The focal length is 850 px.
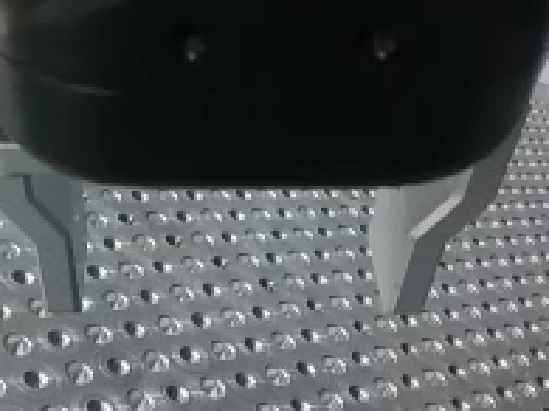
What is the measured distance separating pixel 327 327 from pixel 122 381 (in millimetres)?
99

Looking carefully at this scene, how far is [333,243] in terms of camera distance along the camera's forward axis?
0.381 metres

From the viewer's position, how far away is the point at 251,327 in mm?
303

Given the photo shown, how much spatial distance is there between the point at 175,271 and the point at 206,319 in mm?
25

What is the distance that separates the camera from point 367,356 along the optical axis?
1.053 feet

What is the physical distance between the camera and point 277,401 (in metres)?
0.277

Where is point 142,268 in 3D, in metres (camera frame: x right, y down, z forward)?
(-0.047, 0.023, 0.303)

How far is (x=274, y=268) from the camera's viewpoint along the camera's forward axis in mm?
343

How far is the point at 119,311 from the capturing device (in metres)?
0.278

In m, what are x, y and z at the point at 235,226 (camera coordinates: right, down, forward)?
(-0.016, 0.009, 0.356)

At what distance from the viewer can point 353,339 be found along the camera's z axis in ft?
1.069

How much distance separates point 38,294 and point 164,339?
44mm

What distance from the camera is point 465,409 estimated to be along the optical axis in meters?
0.321

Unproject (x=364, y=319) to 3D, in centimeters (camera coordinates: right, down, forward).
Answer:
(3.5, 4.5, 34.1)

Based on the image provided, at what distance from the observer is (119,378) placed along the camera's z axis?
0.253 meters
